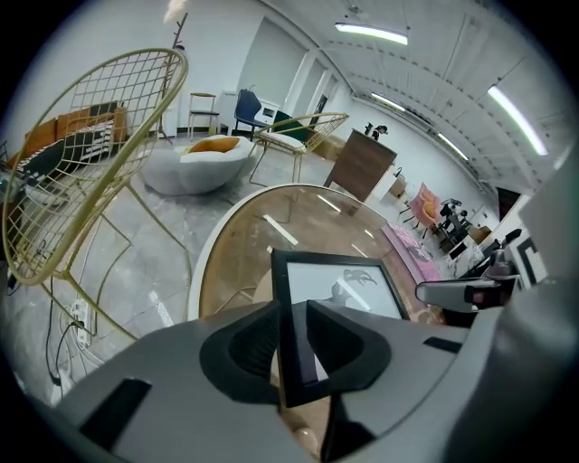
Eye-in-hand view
what is distance between point <277, 184> and point <185, 310>
a: 2.3 ft
b: 3.9 ft
Answer: b
what is distance between point <274, 184> and point <412, 222>
a: 11.1 ft
b: 19.9 ft
c: 35.7 ft
Answer: a
what is distance between point <209, 276> and point <383, 151>
a: 2.7 ft
b: 1.6 ft
c: 4.6 ft
d: 7.8 ft
Answer: c
What's the depth to point <185, 310>?
a: 0.8 ft
b: 1.3 ft
c: 1.9 ft
d: 0.6 ft
Answer: b
Let me know the depth of point <412, 222>.
a: 8.7 ft
b: 4.9 ft
c: 15.5 ft
Answer: a
Camera-to-point <383, 151> range?
a: 3.0 ft
b: 6.5 ft
c: 13.8 ft
d: 1.4 ft
Answer: a
Distance of point <274, 184> from the lens?
a: 2.1 ft
b: 7.8 ft
c: 4.0 ft
Answer: c
Distance of point <209, 276> from camera < 0.6 ft?
a: No
b: Yes
Answer: b
